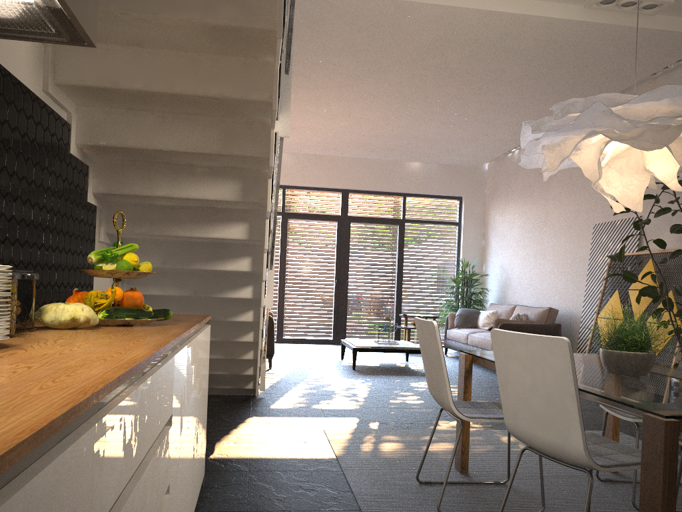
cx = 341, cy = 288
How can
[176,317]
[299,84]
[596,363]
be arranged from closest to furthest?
[176,317] < [596,363] < [299,84]

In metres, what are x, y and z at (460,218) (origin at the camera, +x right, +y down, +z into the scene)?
(2.30, -1.35, 11.35)

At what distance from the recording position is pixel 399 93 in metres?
7.06

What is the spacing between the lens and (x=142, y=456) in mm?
1264

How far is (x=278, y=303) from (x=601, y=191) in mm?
8389

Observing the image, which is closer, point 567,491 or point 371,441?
point 567,491

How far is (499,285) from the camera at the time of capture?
10549 mm

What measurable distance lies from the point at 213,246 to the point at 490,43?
3614 millimetres

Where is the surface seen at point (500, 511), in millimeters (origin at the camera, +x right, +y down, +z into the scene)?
(655, 915, 2421)

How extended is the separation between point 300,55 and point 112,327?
15.6 feet

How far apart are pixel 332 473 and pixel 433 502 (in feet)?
2.18

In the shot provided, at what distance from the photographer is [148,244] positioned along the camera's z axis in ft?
11.5

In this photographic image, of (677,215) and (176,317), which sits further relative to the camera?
(677,215)

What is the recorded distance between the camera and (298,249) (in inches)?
432

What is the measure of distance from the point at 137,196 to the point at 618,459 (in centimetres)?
244

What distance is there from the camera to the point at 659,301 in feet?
20.0

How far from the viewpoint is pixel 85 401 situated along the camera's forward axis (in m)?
0.82

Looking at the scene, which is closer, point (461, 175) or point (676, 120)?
point (676, 120)

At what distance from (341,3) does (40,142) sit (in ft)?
11.3

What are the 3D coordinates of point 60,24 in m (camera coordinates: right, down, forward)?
(-0.73, -0.69, 1.54)

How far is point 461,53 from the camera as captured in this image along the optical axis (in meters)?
5.81

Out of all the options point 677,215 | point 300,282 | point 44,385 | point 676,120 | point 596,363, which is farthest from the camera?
point 300,282

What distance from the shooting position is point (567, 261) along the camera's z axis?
8271mm
